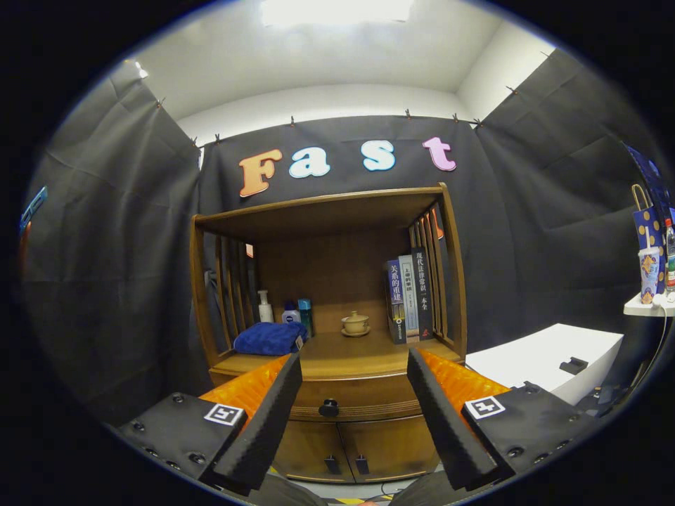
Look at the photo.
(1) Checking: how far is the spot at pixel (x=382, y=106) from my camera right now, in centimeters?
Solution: 143.0 cm.
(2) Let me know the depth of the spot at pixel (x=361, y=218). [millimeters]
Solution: 591 mm.
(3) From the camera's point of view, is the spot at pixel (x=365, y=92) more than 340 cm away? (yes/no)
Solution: No.
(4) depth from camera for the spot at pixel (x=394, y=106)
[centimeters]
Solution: 142.2 cm.
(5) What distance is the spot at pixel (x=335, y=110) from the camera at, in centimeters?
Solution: 145.4 cm.
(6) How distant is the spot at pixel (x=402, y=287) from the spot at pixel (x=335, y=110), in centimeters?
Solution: 164.6 cm.
